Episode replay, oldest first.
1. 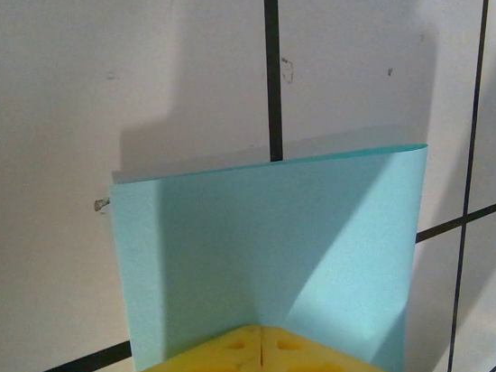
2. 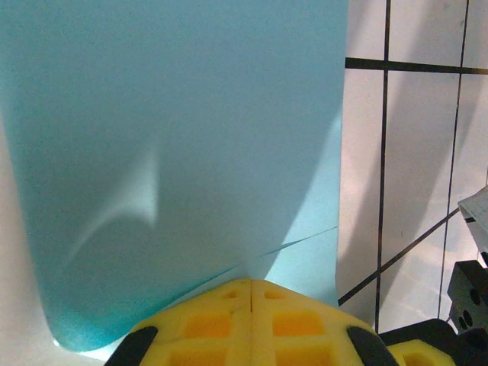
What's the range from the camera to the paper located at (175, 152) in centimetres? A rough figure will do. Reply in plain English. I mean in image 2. The paper located at (175, 152) lies at roughly 7 cm from the camera.
